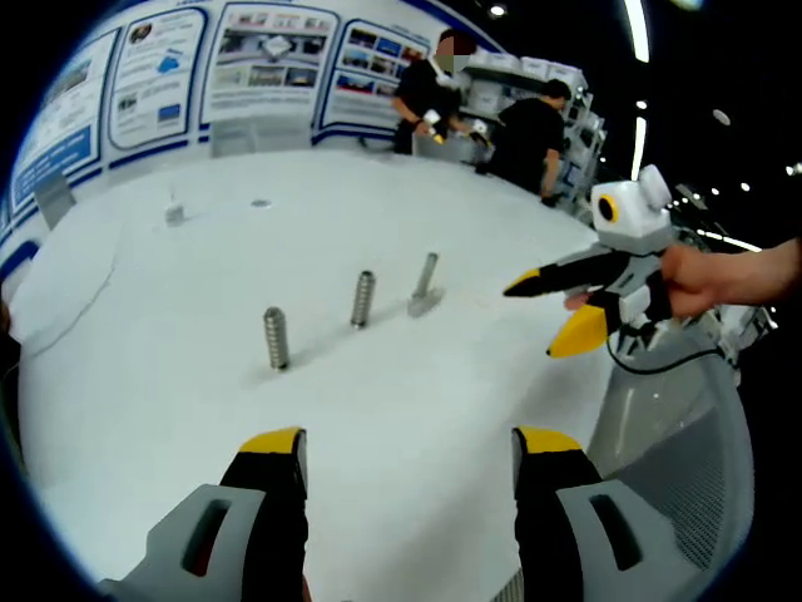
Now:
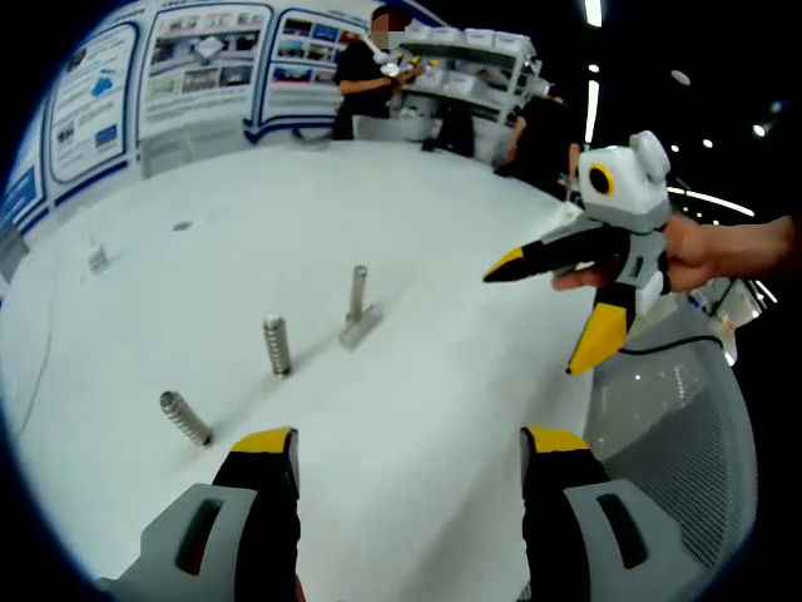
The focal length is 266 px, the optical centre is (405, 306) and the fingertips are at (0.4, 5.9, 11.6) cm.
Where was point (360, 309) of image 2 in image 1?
[425, 289]
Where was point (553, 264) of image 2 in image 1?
[566, 284]
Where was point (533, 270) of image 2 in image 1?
[547, 288]
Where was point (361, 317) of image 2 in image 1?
[425, 296]
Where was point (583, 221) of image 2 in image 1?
[596, 247]
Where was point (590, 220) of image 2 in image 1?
[602, 246]
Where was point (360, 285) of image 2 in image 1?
[431, 267]
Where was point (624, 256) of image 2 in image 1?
[620, 273]
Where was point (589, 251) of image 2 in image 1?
[599, 276]
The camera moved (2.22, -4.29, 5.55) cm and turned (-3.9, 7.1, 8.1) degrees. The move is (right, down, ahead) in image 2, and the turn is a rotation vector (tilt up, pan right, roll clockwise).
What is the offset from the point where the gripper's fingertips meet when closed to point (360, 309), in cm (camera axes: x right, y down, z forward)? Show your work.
In image 1: (425, 289)
Lens distortion: small
Corrected for the turn = (425, 289) rotated by (3.9, -7.1, -8.1) degrees = (388, 270)
Parallax in y = 270 - 309 = -39 px
Pixels from centre = 270 - 306 = -36 px
Depth = (focal length × move down - pixels from centre × move ahead) / parallax = (266 × (-4.29) - (-36) × 5.55) / (-39) = (-1141.14 - (-199.8)) / (-39) = -941.34 / (-39) = 24.1 cm
Right of the camera = (x - centre x) × depth / focal length = (360 - 405) × 24.1 / 266 = -4.1 cm
Down from the camera = (y - centre y) × depth / focal length = (309 - 306) × 24.1 / 266 = 0.3 cm
From the fingertips = (right, down, depth) - fingertips = (-4.1, 0.3, 24.1) - (0.4, 5.9, 11.6) = (-4.5, -5.6, 12.5) cm
Between the fingers? no
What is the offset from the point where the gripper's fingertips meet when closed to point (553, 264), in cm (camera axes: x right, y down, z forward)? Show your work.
In image 1: (566, 284)
Lens distortion: too large to triangulate
Estimated depth ≈ 21.7 cm
Right of the camera ≈ 13.7 cm
Down from the camera ≈ -4.0 cm
From the fingertips = (right, down, depth) - fingertips = (13.7, -4.0, 21.7) - (0.4, 5.9, 11.6) = (13.3, -9.9, 10.1) cm
Between the fingers? no
